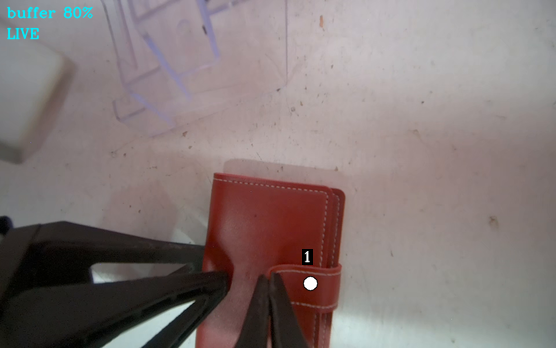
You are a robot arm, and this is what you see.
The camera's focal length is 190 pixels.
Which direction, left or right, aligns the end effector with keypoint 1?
right
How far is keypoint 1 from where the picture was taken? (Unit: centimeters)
10.4 centimetres
